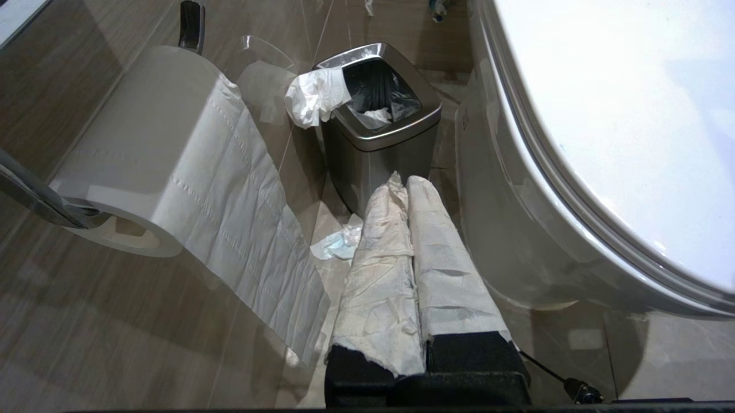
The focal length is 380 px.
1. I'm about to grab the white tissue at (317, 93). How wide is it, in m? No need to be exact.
The width across the white tissue at (317, 93) works out to 0.10 m.
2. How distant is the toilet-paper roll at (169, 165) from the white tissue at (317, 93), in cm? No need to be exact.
Going straight from the white tissue at (317, 93) to the toilet-paper roll at (169, 165) covers 49 cm.
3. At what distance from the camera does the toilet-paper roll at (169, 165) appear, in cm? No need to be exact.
Along the camera's viewing axis, the toilet-paper roll at (169, 165) is 18 cm out.
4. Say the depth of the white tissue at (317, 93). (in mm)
Relative to the camera, the white tissue at (317, 93) sits at a depth of 633 mm.
